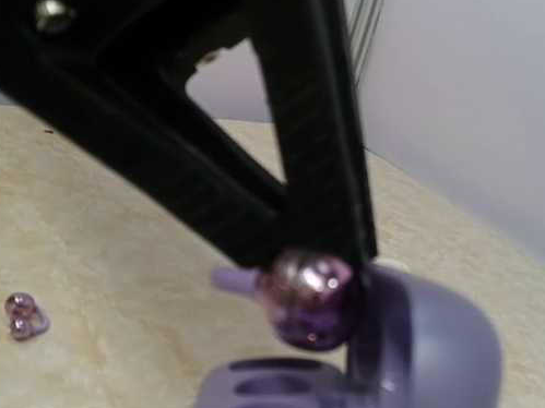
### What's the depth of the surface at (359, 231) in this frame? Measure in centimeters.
about 9.0 cm

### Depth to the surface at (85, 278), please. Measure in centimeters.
about 36.9 cm

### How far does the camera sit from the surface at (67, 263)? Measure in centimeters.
about 37.9 cm

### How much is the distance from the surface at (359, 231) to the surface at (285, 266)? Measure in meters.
about 0.014 m

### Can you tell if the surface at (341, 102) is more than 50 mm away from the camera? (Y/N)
Y

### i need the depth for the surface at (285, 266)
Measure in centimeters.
about 8.8 cm

